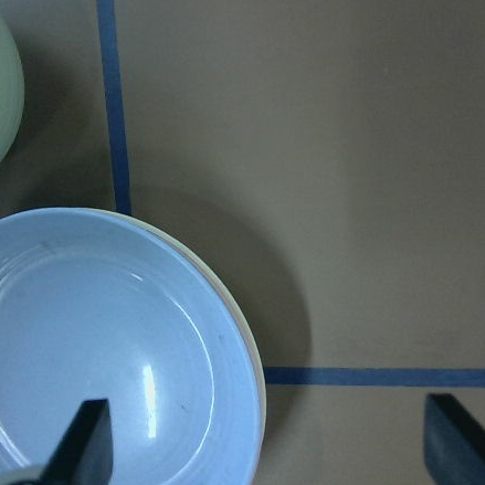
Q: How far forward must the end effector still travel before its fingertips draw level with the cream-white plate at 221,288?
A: 4.2 inches
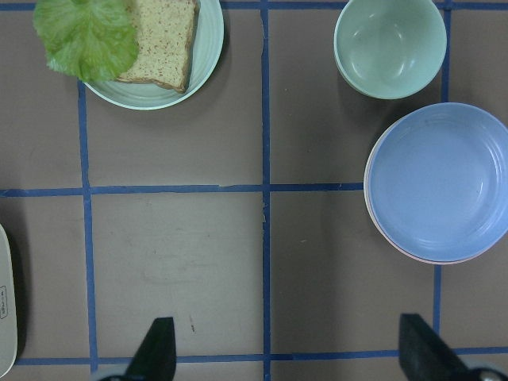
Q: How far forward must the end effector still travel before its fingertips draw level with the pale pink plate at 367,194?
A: 12.6 inches
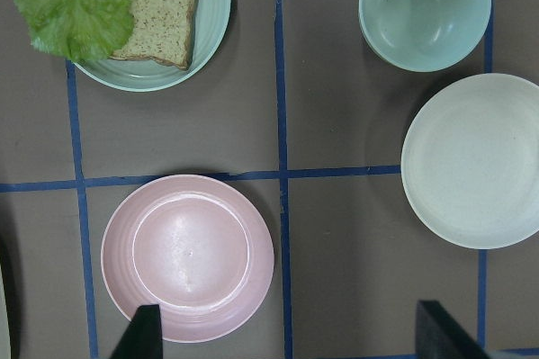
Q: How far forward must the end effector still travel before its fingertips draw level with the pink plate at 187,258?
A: 13.4 inches
